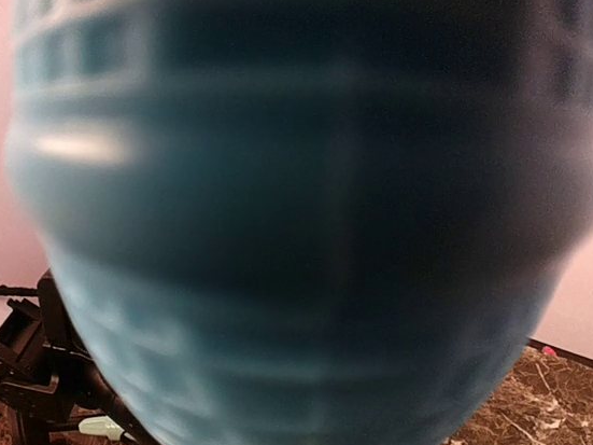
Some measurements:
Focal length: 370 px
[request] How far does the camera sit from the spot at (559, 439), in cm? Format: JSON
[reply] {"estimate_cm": 25.5}
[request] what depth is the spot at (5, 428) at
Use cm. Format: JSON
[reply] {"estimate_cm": 33.6}
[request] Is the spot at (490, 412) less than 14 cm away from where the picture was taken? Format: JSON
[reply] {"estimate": false}
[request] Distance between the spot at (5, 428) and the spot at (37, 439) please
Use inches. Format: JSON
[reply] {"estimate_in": 6.3}
